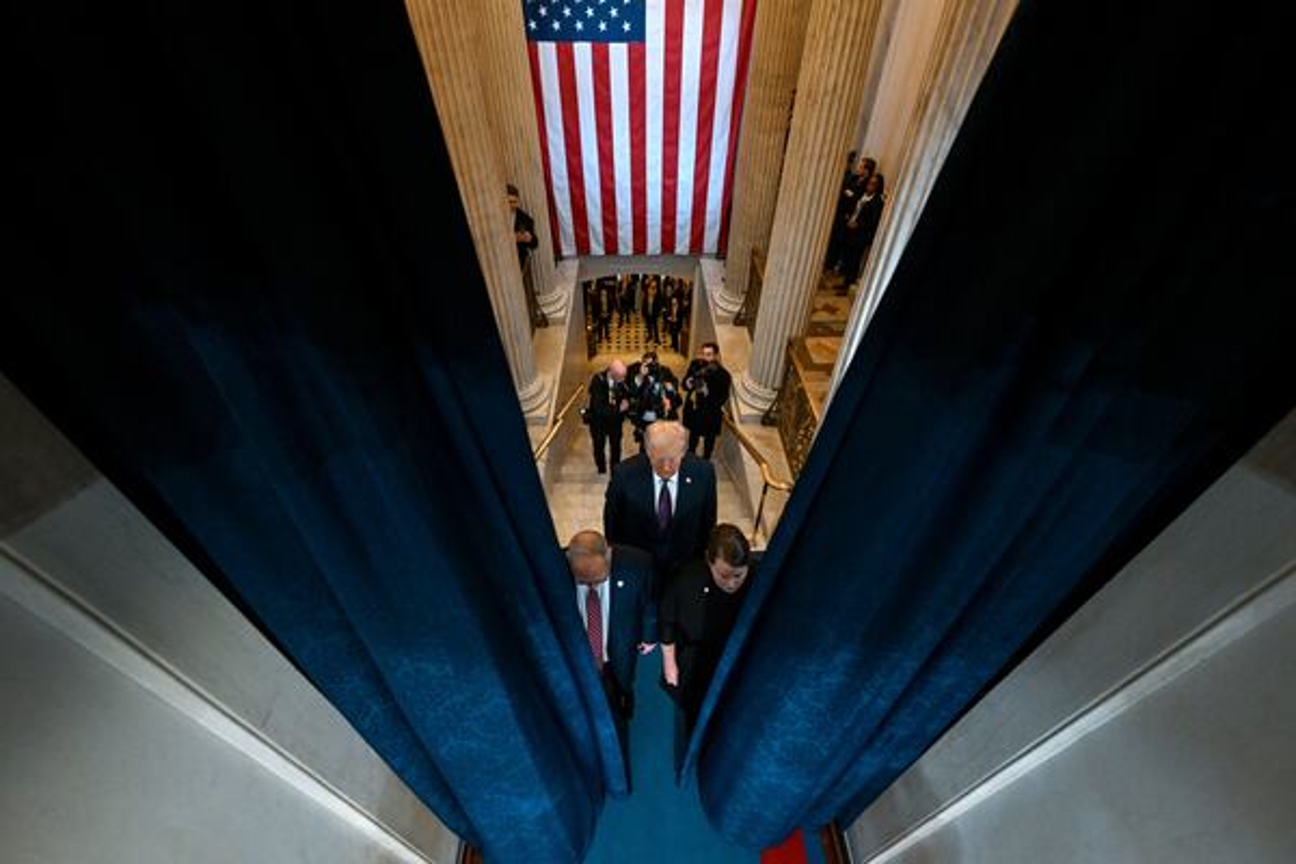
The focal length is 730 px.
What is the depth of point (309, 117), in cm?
188.6
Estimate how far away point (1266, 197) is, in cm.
179.7
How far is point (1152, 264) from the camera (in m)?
1.933
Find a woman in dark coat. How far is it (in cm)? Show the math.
Position in the image: (703, 618)
Opposite edges: (677, 757), (729, 525)
Apparent size = √((729 - 677)² + (757 - 525)²) = 238 px
Actual size ≈ 138.9 cm
Distance = focal length × actual size / apparent size = 730 × 138.9 / 238 = 426.0 cm
